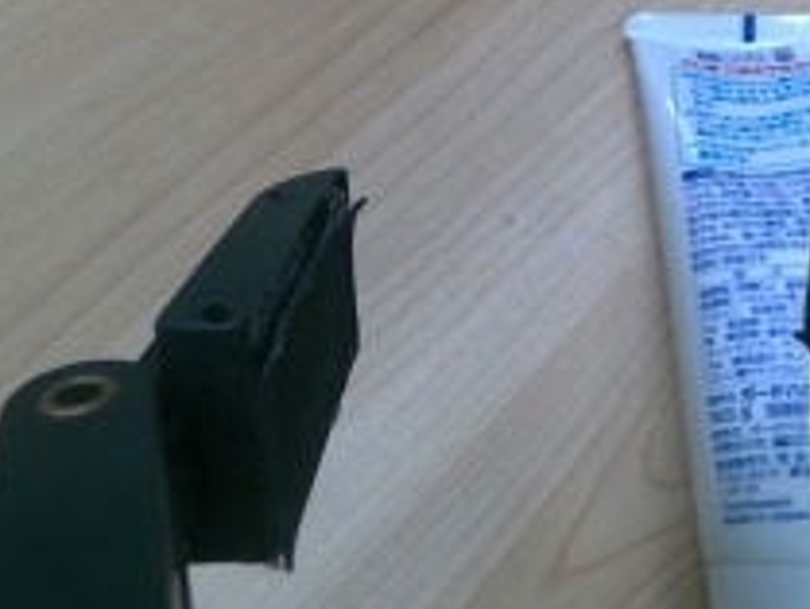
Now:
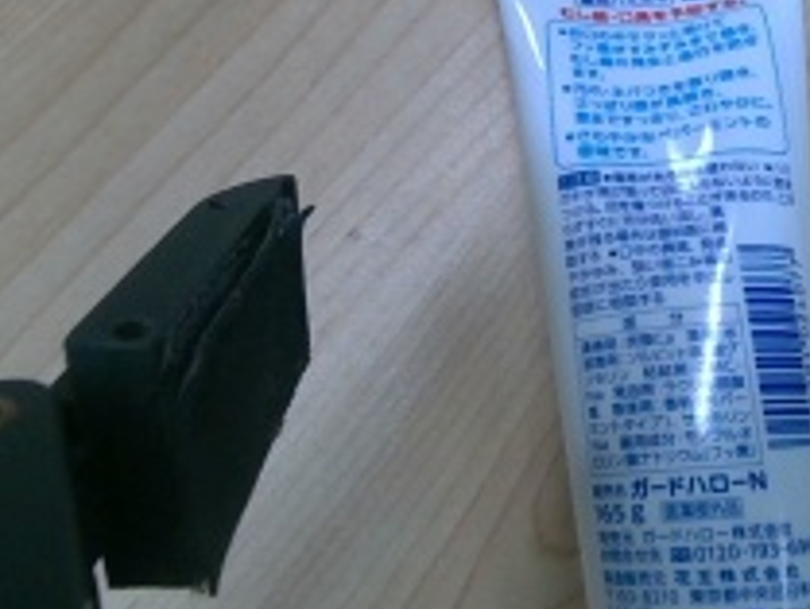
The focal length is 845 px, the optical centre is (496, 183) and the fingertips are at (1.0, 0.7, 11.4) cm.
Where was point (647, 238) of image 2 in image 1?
[753, 216]
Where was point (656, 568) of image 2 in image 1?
[761, 452]
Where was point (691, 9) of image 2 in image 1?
[783, 67]
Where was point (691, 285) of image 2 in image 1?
[788, 249]
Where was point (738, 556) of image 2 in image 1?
out of view
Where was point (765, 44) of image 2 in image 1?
out of view
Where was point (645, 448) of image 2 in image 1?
[752, 364]
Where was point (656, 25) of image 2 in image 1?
[756, 76]
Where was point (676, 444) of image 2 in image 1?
[777, 361]
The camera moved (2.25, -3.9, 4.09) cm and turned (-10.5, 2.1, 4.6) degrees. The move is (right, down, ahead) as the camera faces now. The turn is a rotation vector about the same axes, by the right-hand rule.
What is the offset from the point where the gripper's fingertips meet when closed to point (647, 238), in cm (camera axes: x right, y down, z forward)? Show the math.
In image 1: (753, 216)
Lens distortion: small
Without the rotation = (753, 216) rotated by (10.5, -2.1, -4.6) degrees = (718, 41)
Shift in y = 41 - 238 = -197 px
Pixels from centre = 41 - 183 = -142 px
Depth = (focal length * move down - pixels from centre * move ahead) / shift = (845 * (-3.9) - (-142) * 4.09) / (-197) = (-3295.5 - (-580.78)) / (-197) = -2714.72 / (-197) = 13.8 cm
Right of the camera = (x - centre x) * depth / focal length = (647 - 496) * 13.8 / 845 = 2.5 cm
Down from the camera = (y - centre y) * depth / focal length = (238 - 183) * 13.8 / 845 = 0.9 cm
Offset = (right, down, depth) - fingertips = (2.5, 0.9, 13.8) - (1.0, 0.7, 11.4) = (1.5, 0.2, 2.4) cm
Would closing now pinch that exact spot? no
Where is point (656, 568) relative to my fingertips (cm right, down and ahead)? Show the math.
In image 1: (761, 452)
Lens distortion: small
Without the rotation = (761, 452) rotated by (10.5, -2.1, -4.6) degrees = (732, 268)
Shift in y = 268 - 568 = -300 px
Pixels from centre = 268 - 183 = 85 px
Depth = (focal length * move down - pixels from centre * move ahead) / shift = (845 * (-3.9) - 85 * 4.09) / (-300) = (-3295.5 - 347.65) / (-300) = -3643.15 / (-300) = 12.1 cm
Right of the camera = (x - centre x) * depth / focal length = (656 - 496) * 12.1 / 845 = 2.3 cm
Down from the camera = (y - centre y) * depth / focal length = (568 - 183) * 12.1 / 845 = 5.5 cm
Offset = (right, down, depth) - fingertips = (2.3, 5.5, 12.1) - (1.0, 0.7, 11.4) = (1.3, 4.8, 0.7) cm
Would closing now pinch that exact spot? no
